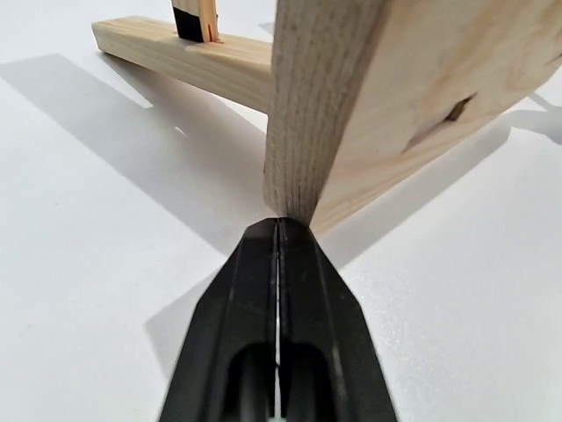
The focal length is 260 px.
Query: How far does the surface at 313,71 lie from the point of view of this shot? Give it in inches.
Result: 2.4 inches.
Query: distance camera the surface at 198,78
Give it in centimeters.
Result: 14.1 centimeters.
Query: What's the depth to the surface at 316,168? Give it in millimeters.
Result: 73 millimeters.
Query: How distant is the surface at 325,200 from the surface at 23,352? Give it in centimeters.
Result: 11.2 centimeters.
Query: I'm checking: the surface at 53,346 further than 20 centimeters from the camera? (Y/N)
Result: N.
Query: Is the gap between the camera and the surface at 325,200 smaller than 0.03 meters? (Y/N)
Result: N.
